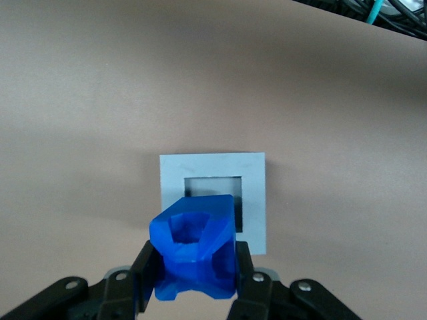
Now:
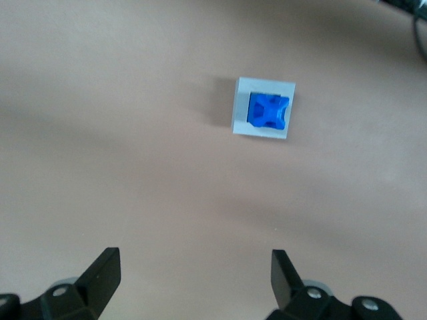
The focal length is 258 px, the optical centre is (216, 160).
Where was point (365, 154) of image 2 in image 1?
[404, 253]
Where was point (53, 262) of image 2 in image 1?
out of view
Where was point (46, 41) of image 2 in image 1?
out of view
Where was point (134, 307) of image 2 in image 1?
out of view
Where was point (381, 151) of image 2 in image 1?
out of view
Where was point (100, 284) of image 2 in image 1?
on the gripper
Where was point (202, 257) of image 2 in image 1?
out of view
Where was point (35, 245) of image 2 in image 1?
out of view
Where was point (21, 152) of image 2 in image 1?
out of view
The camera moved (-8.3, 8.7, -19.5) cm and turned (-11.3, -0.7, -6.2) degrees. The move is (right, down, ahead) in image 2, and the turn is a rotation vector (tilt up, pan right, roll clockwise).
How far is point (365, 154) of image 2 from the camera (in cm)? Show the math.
Same point in image 1: (404, 253)
Lens distortion: small
With the camera's turn undone = (404, 253) rotated by (11.3, 0.7, 6.2) degrees = (390, 218)
Parallax in y = 218 - 154 = 64 px
Pixels from centre = 218 - 160 = 58 px
Depth = (focal length · move down - pixels from centre · move ahead) / parallax = (258 · 8.7 - 58 · (-19.5)) / 64 = (2244.6 - (-1131)) / 64 = 3375.6 / 64 = 52.7 cm
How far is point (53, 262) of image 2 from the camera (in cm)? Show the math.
Same point in image 1: out of view, so can't triangulate
Depth by eye ≈ 57.1 cm
